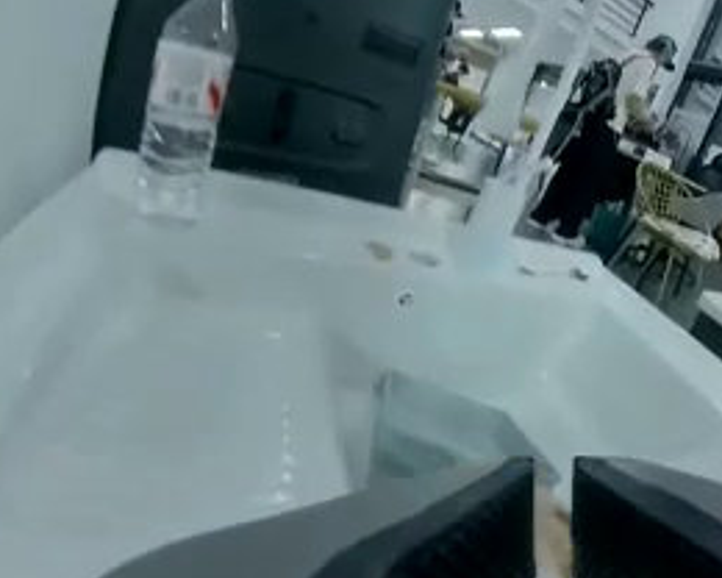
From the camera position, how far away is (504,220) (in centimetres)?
48.9

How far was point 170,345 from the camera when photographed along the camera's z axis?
0.358 m

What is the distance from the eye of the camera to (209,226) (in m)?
0.463

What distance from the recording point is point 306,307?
0.476m

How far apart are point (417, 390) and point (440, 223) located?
8.96 inches

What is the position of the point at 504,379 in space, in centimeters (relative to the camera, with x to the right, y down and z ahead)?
(19.0, 12.9, 55.7)

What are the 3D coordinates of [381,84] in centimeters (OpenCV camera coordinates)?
(1.8, -36.4, 72.7)

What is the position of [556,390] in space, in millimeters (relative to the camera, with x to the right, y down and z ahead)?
(271, 154, 554)

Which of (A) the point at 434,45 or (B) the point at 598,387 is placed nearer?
(B) the point at 598,387

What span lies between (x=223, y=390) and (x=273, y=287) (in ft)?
0.520

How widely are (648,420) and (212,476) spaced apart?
1.537 ft

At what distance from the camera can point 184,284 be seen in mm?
444

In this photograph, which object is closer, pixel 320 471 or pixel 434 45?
pixel 320 471

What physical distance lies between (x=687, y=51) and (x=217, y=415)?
7.402m

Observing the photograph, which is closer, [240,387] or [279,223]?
[240,387]

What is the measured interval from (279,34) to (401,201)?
15.61 inches

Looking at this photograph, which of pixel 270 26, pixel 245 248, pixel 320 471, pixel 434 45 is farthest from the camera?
pixel 434 45

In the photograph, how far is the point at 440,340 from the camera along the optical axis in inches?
20.71

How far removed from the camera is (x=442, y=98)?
1.167 metres

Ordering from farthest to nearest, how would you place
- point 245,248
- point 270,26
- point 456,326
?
point 270,26
point 456,326
point 245,248

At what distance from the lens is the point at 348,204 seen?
547 mm

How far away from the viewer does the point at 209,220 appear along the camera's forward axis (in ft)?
1.539

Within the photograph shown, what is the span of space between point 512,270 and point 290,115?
1.476ft
